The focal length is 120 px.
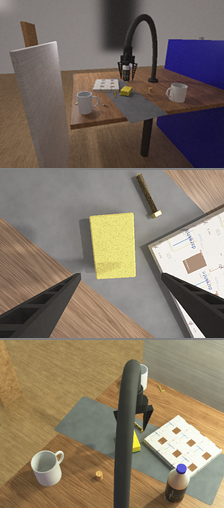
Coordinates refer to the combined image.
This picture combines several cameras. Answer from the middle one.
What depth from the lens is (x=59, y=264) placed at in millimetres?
223

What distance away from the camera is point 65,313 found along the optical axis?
0.805ft

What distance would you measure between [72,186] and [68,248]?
0.099 metres

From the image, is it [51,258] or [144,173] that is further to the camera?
[51,258]

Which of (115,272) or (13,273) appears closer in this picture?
(115,272)

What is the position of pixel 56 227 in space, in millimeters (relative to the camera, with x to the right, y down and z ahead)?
(-94, -45, 207)

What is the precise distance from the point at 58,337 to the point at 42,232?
0.712ft

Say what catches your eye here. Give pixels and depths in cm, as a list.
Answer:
- sponge (113,245): 17.3 cm
- bolt (147,196): 18.4 cm

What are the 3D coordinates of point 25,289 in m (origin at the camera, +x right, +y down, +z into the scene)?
(-0.165, 0.068, 0.236)

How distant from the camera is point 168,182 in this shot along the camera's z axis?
0.188m

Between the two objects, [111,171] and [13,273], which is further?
[13,273]

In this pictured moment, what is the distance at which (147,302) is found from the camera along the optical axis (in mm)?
234

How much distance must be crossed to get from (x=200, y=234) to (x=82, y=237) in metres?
0.183

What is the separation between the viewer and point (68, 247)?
214 millimetres

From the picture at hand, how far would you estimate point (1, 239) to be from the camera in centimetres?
21.5

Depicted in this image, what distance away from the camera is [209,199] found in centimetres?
19.3

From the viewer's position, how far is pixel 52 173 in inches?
7.46

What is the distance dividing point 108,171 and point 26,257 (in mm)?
201
